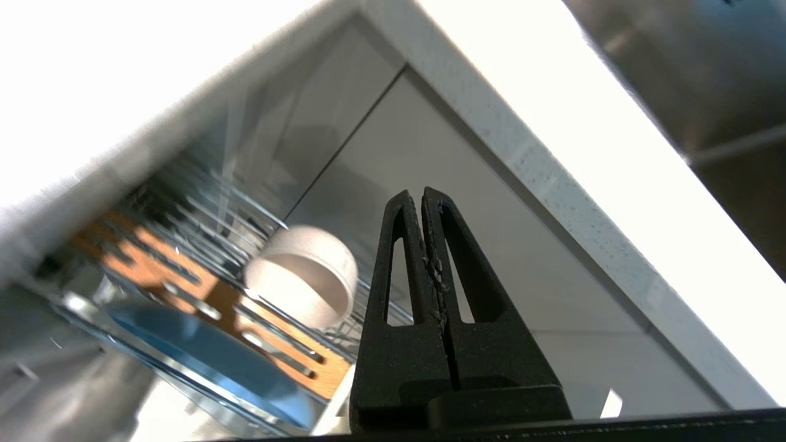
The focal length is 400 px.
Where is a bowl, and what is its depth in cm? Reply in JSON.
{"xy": [301, 279], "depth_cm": 43.9}
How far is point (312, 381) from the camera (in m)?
0.436
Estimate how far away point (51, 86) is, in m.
0.155
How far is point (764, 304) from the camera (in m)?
0.302
